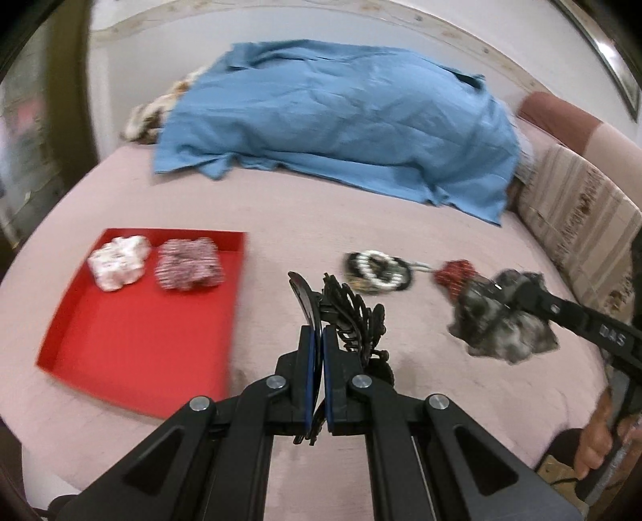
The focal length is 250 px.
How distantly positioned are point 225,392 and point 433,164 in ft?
2.049

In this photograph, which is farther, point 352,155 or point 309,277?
point 352,155

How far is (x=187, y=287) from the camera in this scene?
258 millimetres

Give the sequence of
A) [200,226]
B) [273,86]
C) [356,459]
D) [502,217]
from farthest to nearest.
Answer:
[502,217] → [273,86] → [200,226] → [356,459]

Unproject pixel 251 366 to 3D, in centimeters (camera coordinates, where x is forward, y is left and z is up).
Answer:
(22.6, 6.7, -9.8)

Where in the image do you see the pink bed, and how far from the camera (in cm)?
(281, 237), 37.0 cm

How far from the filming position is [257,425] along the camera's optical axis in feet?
0.192

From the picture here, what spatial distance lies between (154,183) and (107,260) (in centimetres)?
28.2

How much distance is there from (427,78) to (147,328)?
2.569ft

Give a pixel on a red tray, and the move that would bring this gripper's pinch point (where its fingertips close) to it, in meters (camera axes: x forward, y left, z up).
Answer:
(137,345), offset (0.073, 0.196, -0.048)

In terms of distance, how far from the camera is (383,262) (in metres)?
0.353

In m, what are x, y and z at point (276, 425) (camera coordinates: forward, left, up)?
(0.065, 0.013, -0.049)

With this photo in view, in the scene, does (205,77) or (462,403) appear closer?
(462,403)

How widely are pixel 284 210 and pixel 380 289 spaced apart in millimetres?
217

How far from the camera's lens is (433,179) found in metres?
0.572

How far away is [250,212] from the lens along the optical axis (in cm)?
40.3

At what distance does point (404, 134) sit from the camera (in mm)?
491

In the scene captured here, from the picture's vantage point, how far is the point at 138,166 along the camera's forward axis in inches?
18.20

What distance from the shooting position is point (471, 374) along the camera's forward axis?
0.249 meters
